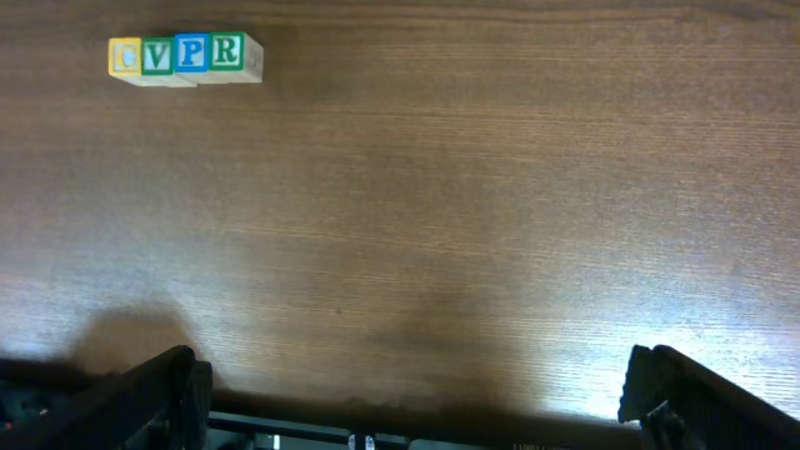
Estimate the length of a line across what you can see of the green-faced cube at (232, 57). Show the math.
True span ≈ 4.0 cm
Endpoints: (211, 57), (263, 57)
Span in pixels = 263 − 211 = 52 px
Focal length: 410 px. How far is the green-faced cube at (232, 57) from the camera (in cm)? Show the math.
Depth = focal length × true span ÷ span in pixels = 410 × 4.0 ÷ 52 = 31.5 cm
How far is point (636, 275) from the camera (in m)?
0.303
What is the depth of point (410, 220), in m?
0.327
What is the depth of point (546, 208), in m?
0.311
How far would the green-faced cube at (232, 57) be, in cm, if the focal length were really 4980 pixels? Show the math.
Depth = focal length × true span ÷ span in pixels = 4980 × 4.0 ÷ 52 = 383.1 cm
